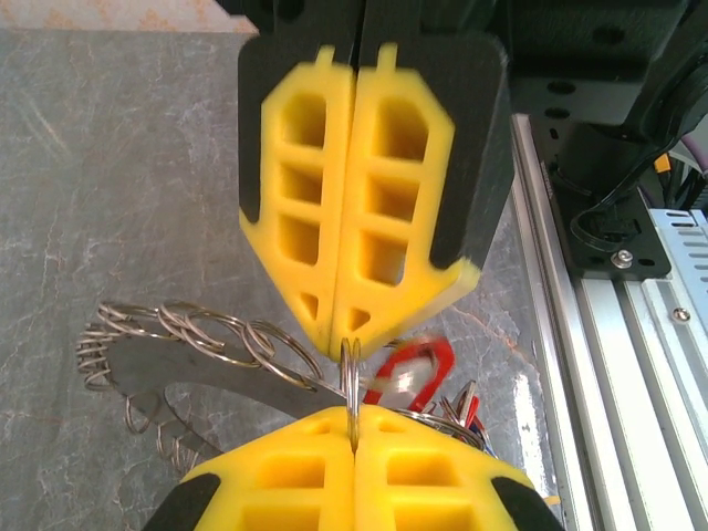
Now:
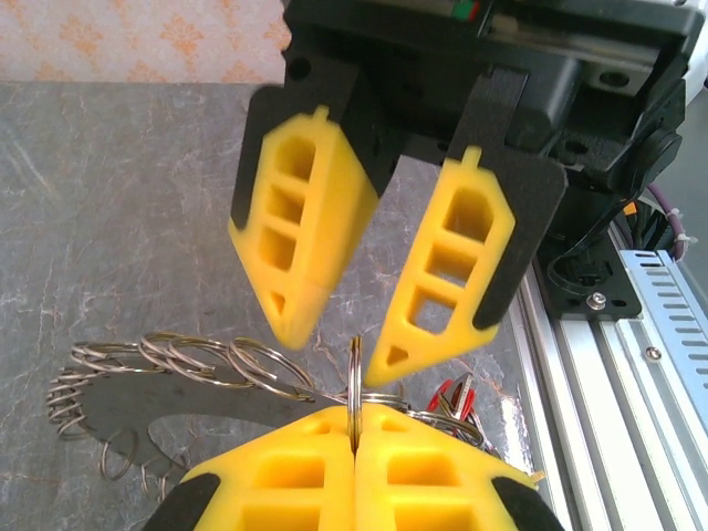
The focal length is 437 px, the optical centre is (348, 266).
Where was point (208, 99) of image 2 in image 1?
[219, 48]
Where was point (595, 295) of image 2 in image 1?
[621, 253]
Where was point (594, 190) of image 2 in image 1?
[626, 139]
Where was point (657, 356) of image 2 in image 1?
[685, 318]
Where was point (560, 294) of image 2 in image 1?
[583, 251]
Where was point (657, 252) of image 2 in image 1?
[691, 212]
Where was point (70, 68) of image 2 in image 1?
[78, 16]
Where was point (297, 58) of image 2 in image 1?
moved
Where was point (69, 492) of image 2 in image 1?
[70, 432]
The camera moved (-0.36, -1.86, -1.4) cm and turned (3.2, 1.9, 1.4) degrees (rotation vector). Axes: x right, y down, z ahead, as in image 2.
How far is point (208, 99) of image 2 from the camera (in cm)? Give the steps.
In image 1: (219, 48)
Lens distortion: small
With the camera's turn undone = (219, 48) rotated by (-3.2, -1.9, -1.4) degrees = (202, 79)
Disparity in y = 79 - 99 = -20 px
Pixels from centre = 79 - 266 = -187 px
Depth = (focal length * move down - pixels from centre * move ahead) / disparity = (437 * (-1.86) - (-187) * (-1.4)) / (-20) = (-812.82 - 261.8) / (-20) = -1074.62 / (-20) = 53.7 cm
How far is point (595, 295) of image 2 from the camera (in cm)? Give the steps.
In image 1: (621, 253)
Lens distortion: small
With the camera's turn undone = (621, 253) rotated by (-3.2, -1.9, -1.4) degrees = (601, 271)
Disparity in y = 271 - 295 = -24 px
Pixels from centre = 271 - 266 = 5 px
Depth = (focal length * move down - pixels from centre * move ahead) / disparity = (437 * (-1.86) - 5 * (-1.4)) / (-24) = (-812.82 - (-7)) / (-24) = -805.82 / (-24) = 33.6 cm
